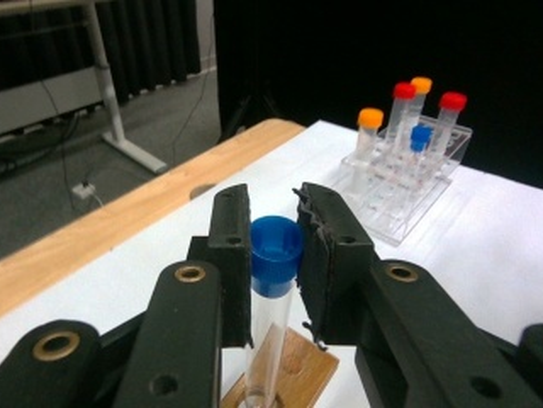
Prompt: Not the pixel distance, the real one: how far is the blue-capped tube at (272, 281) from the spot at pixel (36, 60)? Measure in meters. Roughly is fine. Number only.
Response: 2.12

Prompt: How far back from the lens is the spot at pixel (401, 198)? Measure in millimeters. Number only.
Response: 405

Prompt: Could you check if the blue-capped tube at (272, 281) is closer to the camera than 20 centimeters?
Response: Yes.

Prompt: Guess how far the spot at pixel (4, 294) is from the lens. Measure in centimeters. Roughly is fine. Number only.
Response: 34

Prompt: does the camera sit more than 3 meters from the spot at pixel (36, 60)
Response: No.

